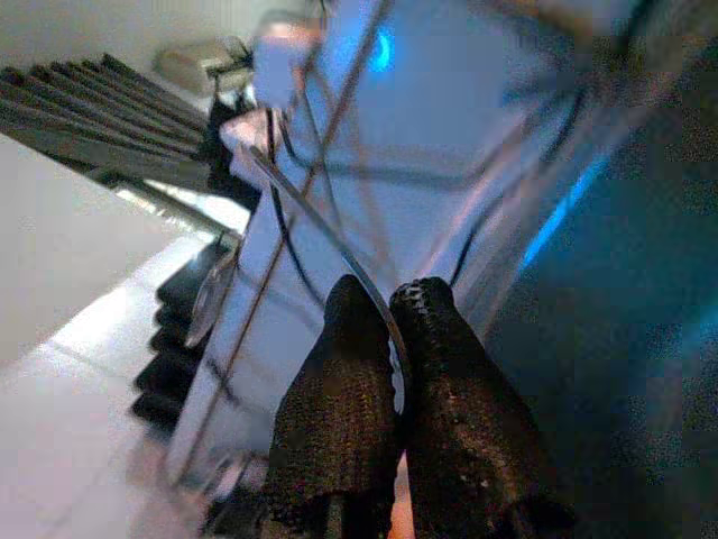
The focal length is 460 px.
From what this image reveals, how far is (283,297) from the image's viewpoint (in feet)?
1.845

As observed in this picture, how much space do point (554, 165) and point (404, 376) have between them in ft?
1.248

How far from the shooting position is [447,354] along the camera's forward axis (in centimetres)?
6.9

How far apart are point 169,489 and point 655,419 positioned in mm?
924

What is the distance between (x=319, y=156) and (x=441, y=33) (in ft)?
0.539

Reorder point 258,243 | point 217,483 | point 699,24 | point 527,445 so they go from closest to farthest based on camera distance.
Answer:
point 527,445
point 699,24
point 258,243
point 217,483

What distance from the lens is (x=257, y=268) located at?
540mm

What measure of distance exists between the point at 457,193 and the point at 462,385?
426 millimetres

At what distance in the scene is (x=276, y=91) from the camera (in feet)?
1.365

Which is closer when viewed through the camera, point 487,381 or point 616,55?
point 487,381

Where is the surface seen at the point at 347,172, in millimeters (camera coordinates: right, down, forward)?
(-10, -97, 473)

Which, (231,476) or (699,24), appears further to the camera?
(231,476)

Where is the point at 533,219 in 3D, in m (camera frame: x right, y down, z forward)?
(0.157, -0.039, 0.391)

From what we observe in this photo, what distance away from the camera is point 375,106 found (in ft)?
1.438

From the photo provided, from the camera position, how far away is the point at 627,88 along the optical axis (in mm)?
338

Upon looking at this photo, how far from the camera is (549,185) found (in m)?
0.390

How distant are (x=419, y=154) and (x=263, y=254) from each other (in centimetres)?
21.4

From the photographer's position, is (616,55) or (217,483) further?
(217,483)

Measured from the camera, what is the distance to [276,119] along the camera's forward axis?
453 millimetres

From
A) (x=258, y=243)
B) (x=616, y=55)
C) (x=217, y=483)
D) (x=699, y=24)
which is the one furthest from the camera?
(x=217, y=483)

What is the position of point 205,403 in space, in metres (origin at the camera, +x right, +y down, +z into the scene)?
(-0.237, 0.221, 0.700)

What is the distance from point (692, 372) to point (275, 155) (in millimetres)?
430

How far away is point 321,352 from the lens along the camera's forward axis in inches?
2.82
